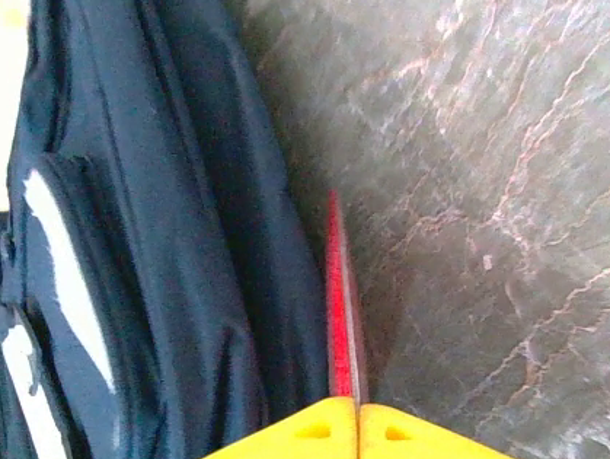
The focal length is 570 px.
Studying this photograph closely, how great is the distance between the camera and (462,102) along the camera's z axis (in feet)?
0.675

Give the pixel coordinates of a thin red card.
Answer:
(342, 309)

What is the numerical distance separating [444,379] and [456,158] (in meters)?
0.081

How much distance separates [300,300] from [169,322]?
41 millimetres

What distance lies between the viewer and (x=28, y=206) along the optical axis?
0.780 ft

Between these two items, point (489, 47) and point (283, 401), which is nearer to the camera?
point (283, 401)

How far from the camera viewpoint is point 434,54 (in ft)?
0.717

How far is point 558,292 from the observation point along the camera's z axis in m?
0.169

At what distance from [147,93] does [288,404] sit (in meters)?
0.115

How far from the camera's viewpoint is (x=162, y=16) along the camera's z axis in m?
0.238

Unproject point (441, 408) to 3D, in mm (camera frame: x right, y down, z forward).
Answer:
(49, 64, 202)

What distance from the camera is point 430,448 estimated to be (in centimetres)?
7.4

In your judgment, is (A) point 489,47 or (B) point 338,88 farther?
(B) point 338,88

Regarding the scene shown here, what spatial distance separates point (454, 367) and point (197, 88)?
0.461 ft

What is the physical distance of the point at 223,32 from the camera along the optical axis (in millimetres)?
238

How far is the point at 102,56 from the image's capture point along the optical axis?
21.1 cm

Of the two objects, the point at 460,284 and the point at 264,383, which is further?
the point at 460,284

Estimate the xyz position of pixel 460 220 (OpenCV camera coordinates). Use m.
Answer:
(0.056, -0.003, 0.202)
